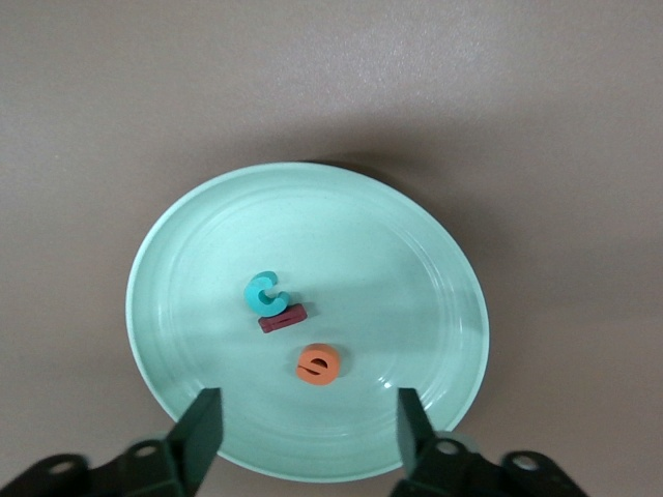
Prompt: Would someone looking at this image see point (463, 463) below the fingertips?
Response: Yes.

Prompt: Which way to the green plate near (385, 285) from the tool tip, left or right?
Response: It's right for the green plate near (385, 285).

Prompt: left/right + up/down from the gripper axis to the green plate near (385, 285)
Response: Go 3.8 cm right and 3.9 cm up.

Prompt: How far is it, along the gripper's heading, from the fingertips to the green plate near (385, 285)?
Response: It's 6.1 cm.

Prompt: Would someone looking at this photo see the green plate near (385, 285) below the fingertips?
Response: No.

